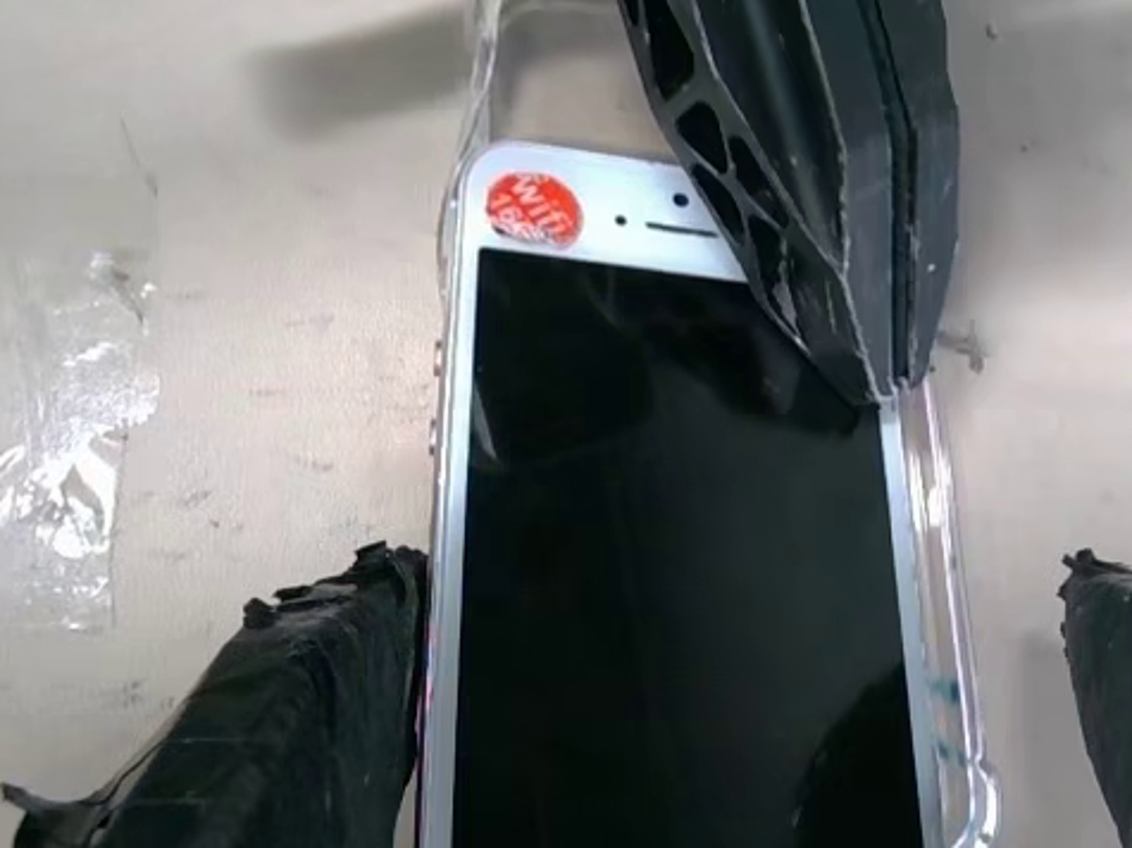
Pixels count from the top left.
the red sticker at pixel (532, 203), width
(Unit: cm) 1.2 cm
